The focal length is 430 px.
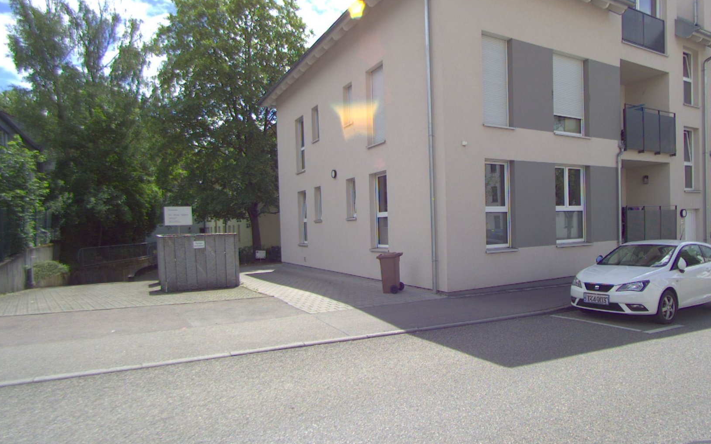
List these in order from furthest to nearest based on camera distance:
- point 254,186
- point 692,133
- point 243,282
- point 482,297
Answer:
1. point 254,186
2. point 692,133
3. point 243,282
4. point 482,297

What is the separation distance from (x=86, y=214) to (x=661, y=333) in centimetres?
2585

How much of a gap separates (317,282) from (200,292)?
3.02m

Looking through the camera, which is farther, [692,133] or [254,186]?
[254,186]

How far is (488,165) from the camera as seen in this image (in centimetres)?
1254

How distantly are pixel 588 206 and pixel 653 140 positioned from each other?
3.80 m

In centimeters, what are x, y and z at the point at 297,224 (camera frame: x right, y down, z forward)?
(-242, 10, 1849)

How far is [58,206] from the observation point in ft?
75.3

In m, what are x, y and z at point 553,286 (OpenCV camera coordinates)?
(4.97, 1.55, 10.45)

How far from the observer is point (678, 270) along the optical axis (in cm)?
751

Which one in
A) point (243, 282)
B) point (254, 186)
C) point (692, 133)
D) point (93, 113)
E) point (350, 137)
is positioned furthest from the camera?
point (93, 113)

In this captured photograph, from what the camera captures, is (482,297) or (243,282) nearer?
(482,297)

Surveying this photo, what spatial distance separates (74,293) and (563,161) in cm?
1330

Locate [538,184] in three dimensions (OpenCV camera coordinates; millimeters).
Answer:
(4769, -945, 10976)

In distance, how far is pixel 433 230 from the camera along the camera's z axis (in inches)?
387

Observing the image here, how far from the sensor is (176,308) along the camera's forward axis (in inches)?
317

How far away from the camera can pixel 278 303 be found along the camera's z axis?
8.42 meters

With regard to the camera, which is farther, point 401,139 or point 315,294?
point 401,139

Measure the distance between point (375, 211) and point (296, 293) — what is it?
155 inches

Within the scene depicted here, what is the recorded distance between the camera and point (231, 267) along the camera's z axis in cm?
1300

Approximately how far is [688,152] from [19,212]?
2387 cm

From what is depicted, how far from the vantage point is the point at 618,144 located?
12.5 metres

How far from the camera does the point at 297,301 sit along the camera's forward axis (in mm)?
8756
